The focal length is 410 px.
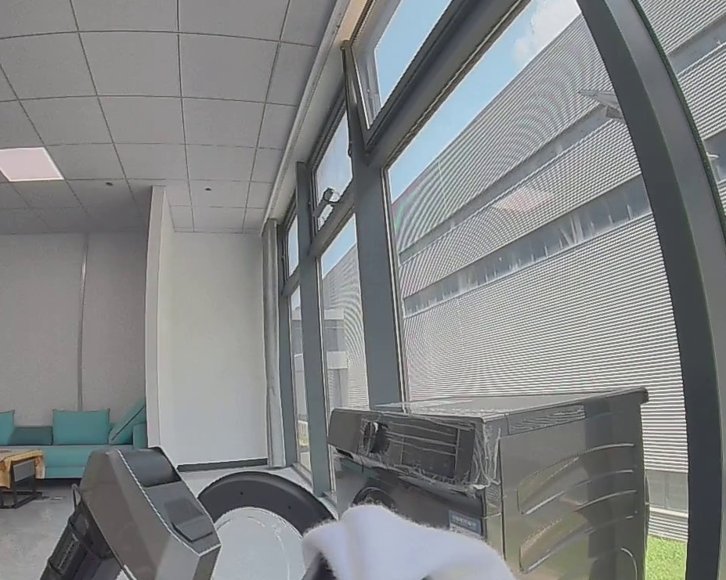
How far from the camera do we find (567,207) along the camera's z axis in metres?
1.00

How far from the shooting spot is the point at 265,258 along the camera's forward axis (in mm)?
5612

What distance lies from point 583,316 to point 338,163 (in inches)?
97.20

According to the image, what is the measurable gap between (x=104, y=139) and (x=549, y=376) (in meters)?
3.91

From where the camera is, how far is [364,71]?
242.0 centimetres

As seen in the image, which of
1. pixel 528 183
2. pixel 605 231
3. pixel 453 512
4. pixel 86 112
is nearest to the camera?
pixel 453 512

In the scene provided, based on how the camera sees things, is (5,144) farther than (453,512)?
Yes

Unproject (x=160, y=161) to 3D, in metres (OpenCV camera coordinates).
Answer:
(-1.981, -1.280, 3.693)

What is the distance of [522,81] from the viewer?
1163 millimetres

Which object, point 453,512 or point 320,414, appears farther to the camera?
point 320,414

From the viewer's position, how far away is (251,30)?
7.574 feet

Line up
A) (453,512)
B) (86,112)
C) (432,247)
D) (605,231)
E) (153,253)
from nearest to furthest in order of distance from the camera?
(453,512) < (605,231) < (432,247) < (86,112) < (153,253)

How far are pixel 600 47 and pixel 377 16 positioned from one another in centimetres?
183.3

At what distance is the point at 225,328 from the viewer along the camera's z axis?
5.31 m

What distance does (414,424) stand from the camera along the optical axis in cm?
62.0

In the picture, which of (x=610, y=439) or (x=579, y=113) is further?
(x=579, y=113)

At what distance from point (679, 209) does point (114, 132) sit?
154.47 inches

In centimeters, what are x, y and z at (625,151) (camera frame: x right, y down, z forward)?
(59.7, -32.5, 81.5)

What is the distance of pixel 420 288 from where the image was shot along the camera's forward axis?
5.818 feet

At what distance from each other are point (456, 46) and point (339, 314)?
205.1 centimetres

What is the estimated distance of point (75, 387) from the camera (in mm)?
4553

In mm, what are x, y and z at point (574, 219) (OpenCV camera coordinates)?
(541, -186, 974)

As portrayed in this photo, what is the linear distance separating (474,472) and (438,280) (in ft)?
3.92
